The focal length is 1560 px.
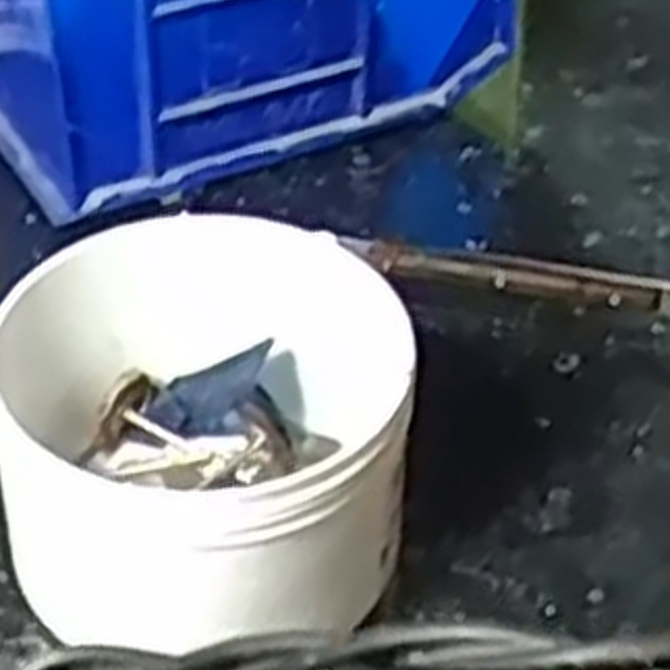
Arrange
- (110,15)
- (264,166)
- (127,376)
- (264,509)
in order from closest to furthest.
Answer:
(264,509) < (127,376) < (110,15) < (264,166)

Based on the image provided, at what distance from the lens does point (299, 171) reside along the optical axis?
0.511 metres

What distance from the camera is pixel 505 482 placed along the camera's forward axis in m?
0.394

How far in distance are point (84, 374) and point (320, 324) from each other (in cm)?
6.0

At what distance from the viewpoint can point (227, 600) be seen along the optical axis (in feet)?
1.054

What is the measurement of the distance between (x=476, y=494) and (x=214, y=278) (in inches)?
3.26

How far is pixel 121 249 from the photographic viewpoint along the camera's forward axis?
37.4 cm

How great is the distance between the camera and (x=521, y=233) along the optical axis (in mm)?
484

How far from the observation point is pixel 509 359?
0.432 meters

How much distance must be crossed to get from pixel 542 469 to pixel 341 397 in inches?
2.12

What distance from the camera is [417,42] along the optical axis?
1.720ft

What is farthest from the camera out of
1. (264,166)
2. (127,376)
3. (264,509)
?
(264,166)

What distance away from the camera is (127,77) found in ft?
1.551

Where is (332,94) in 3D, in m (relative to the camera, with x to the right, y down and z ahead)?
(-0.001, -0.080, 0.517)

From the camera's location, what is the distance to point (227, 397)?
1.266 feet

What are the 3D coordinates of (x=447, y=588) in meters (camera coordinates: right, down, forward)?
(0.026, 0.058, 0.370)

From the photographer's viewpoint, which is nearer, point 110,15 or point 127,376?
point 127,376

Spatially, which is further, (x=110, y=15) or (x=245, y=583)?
(x=110, y=15)

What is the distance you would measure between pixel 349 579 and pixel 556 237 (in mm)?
179

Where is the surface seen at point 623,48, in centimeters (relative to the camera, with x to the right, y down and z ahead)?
(11.1, -11.0, 59.7)

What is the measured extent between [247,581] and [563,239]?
20.2cm

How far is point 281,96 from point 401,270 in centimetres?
8.6

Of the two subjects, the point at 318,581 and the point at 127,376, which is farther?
the point at 127,376
